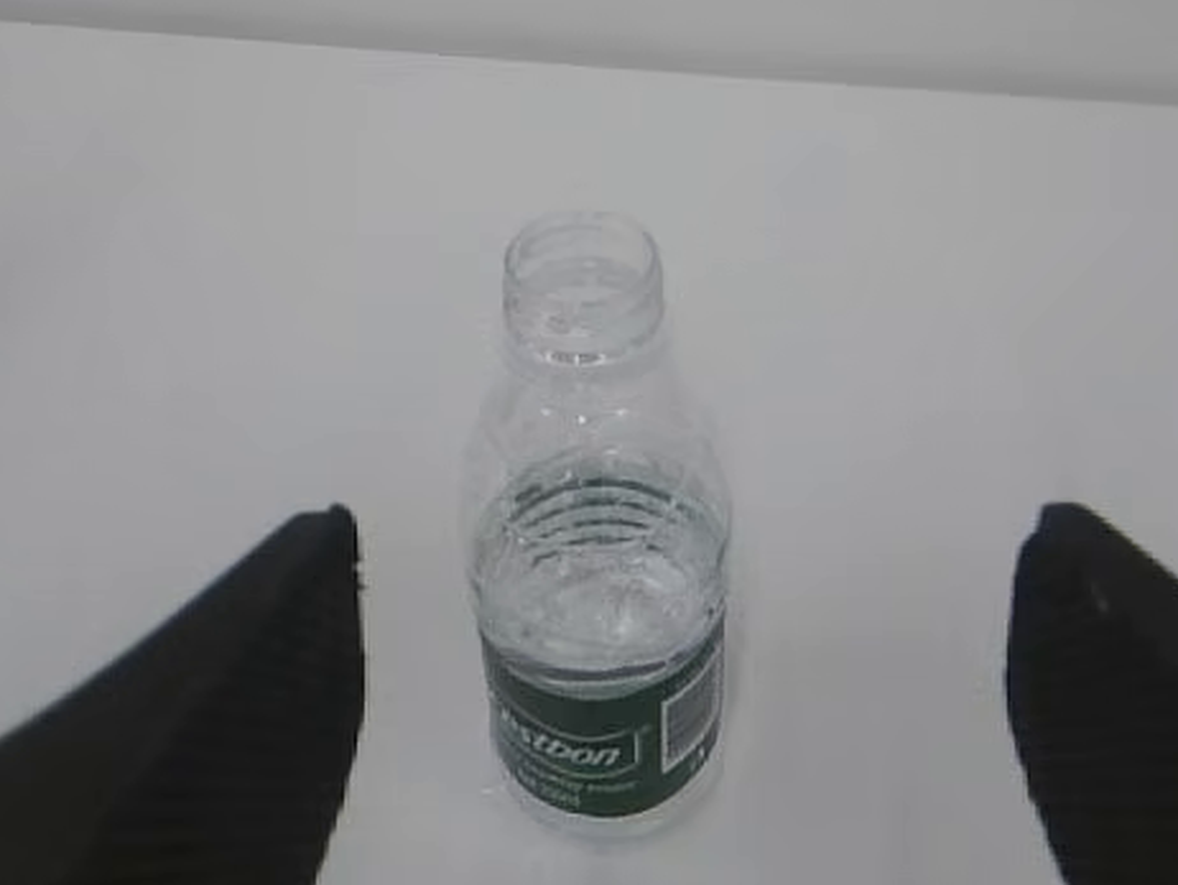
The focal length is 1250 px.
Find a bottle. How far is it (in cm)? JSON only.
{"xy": [595, 498], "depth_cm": 25.4}
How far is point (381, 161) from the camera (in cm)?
55.2
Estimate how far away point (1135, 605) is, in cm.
9.4
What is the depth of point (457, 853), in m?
0.319
